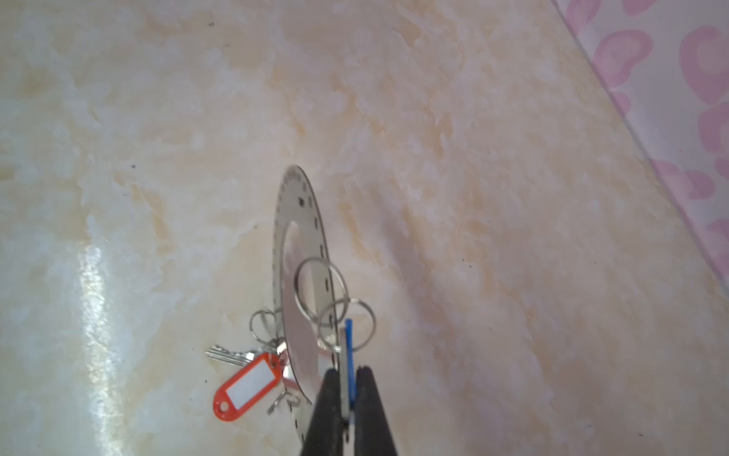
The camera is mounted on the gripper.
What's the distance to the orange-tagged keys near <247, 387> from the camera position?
208 mm.
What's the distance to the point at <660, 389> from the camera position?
287 mm.
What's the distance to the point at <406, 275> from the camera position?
257 mm.
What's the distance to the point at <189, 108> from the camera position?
247 mm.
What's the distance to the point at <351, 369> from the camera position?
89 mm.
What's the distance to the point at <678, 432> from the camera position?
280 mm.
